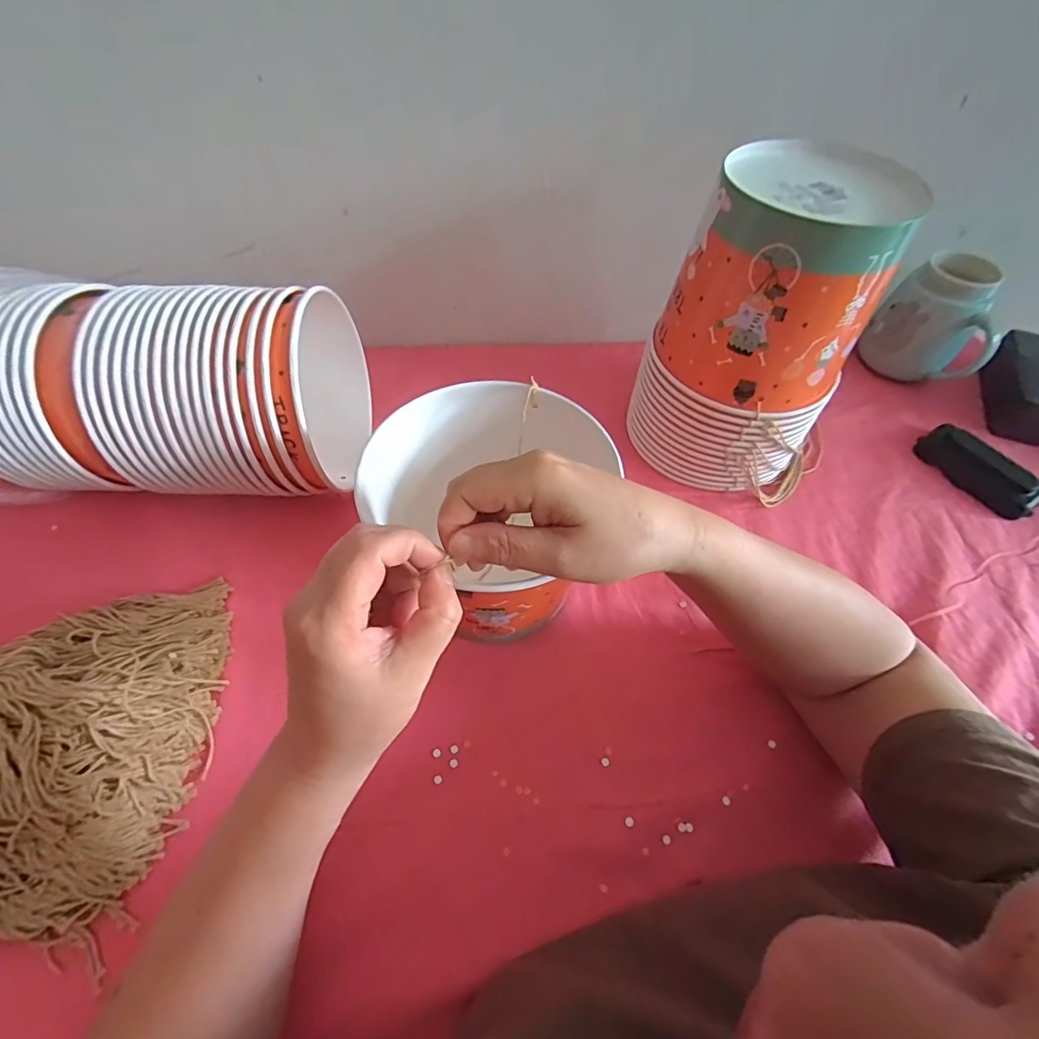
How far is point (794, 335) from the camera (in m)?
0.329
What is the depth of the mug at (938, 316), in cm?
51.5
